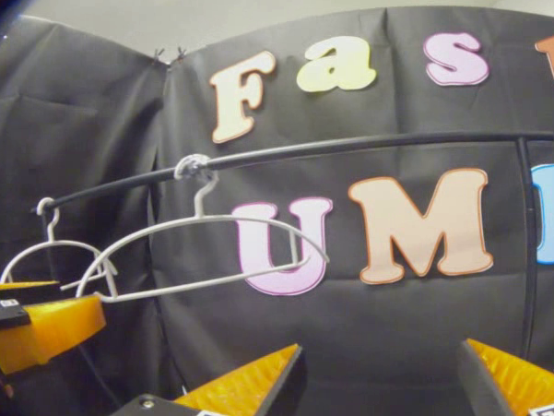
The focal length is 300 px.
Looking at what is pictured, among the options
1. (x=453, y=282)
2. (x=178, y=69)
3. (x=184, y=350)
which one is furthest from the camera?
(x=178, y=69)

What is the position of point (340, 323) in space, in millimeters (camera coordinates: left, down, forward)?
(-158, 359, 735)

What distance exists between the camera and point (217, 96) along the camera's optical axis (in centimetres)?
100.5

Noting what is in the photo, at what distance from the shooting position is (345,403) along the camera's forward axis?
0.69 meters

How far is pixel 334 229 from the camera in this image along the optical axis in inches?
30.53

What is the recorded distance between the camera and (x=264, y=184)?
895mm

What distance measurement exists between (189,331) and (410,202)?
892 mm

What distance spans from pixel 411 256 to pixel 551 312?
1.502 ft

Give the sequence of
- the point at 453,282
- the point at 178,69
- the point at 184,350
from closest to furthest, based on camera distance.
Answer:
1. the point at 453,282
2. the point at 184,350
3. the point at 178,69

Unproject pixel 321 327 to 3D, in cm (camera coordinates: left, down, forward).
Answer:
(-10.6, 38.1, 75.7)

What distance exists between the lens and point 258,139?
0.92 meters

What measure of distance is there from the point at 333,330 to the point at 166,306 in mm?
640

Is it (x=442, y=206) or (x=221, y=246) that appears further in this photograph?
(x=221, y=246)

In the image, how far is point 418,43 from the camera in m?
0.71

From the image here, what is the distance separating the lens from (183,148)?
1044 mm

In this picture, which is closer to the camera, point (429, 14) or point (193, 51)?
point (429, 14)

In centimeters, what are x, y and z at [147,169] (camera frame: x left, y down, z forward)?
(49.8, -16.3, 101.1)

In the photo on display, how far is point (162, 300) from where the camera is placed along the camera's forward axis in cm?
101.2

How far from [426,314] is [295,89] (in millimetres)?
840

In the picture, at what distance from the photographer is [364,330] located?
704 mm

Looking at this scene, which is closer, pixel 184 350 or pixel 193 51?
pixel 184 350

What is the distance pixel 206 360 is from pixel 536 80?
153.0cm

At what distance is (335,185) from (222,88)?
2.016 feet
